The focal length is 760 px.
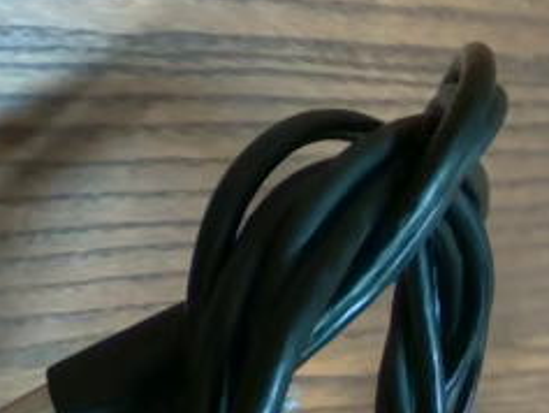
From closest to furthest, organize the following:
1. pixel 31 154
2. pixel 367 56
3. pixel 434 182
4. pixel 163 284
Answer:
1. pixel 434 182
2. pixel 31 154
3. pixel 163 284
4. pixel 367 56

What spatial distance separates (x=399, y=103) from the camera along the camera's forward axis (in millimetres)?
218

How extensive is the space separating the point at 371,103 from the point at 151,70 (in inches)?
2.75

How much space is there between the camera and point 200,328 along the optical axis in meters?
0.09

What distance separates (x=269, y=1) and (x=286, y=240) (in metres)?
0.11

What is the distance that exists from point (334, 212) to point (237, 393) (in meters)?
0.03

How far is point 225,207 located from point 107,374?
0.097ft

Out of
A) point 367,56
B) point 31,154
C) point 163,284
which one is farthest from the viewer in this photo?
point 367,56

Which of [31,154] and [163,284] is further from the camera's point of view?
[163,284]

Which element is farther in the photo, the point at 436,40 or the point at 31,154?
the point at 436,40

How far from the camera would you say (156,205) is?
0.580 feet

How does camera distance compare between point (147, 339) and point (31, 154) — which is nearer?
point (147, 339)

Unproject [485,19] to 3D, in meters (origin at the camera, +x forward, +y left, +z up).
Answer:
(0.234, -0.065, 0.058)

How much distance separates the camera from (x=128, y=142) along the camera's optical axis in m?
0.17

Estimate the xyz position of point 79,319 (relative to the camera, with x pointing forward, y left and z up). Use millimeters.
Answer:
(171, 45, -26)

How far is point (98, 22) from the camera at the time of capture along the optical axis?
0.16m

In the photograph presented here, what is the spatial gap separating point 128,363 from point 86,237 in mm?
67

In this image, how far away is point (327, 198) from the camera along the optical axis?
95mm

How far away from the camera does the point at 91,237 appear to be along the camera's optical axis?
16.8 cm

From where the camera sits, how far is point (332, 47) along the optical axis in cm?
19.9

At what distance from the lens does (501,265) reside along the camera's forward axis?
0.27 metres

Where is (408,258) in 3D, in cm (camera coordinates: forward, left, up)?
(9.8, -1.7, -0.7)
